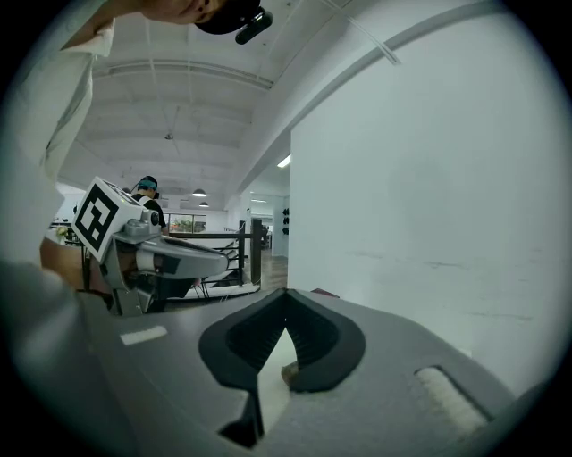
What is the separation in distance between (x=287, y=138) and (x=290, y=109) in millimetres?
309

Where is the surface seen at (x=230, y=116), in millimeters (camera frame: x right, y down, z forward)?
(-1229, -2413, 2355)

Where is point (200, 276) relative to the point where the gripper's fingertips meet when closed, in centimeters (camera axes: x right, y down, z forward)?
(-8.1, -0.1, 1.5)

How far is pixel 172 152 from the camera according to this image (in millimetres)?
3175

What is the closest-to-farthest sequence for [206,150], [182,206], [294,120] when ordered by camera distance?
[294,120], [206,150], [182,206]

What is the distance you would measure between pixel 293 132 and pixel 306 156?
1.307 ft

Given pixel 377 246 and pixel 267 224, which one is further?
pixel 267 224

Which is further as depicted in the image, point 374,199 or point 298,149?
point 298,149

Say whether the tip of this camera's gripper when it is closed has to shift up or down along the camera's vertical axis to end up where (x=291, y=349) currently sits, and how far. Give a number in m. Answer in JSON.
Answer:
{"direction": "down", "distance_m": 0.350}

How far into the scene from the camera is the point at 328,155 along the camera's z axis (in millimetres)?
753

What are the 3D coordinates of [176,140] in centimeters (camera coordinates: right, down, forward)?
(-303.2, -237.7, 274.5)

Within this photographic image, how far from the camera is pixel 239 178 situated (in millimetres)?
3165

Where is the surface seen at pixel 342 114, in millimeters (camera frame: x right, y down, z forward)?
(334, -663, 632)

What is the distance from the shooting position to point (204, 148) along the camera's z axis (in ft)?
11.066

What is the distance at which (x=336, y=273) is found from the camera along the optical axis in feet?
2.227

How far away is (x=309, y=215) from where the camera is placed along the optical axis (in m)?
0.900

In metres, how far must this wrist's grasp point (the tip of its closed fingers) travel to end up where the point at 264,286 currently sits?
2.545

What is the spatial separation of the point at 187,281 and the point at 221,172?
5739 mm

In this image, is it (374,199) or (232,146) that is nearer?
(374,199)

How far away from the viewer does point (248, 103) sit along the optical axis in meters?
2.069

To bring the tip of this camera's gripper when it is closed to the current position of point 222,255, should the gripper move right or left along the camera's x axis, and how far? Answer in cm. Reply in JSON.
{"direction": "left", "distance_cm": 6.4}

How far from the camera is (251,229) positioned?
214.6 cm

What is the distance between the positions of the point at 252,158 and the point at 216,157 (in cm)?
276.2

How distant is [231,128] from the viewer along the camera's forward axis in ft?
8.964

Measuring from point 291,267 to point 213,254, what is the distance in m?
0.984

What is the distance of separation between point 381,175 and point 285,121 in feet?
3.640

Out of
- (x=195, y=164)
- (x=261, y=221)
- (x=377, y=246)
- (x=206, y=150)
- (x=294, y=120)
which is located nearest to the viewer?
(x=377, y=246)
